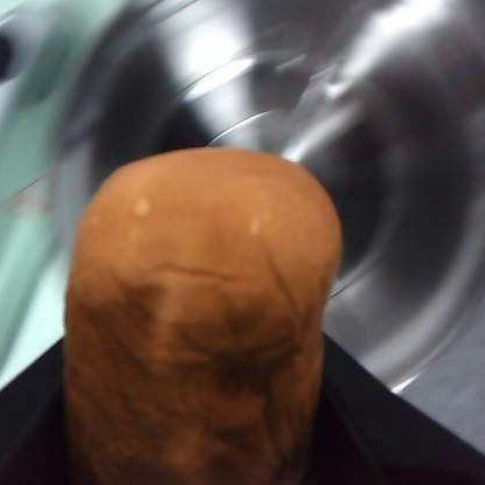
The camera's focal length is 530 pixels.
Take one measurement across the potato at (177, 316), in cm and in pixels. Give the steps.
True size ≈ 4.1 cm
Endpoints: (66, 316), (321, 316)
Apparent size = 321 − 66 = 255 px
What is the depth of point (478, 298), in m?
0.19
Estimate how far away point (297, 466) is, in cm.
8.1
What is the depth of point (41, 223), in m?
0.24
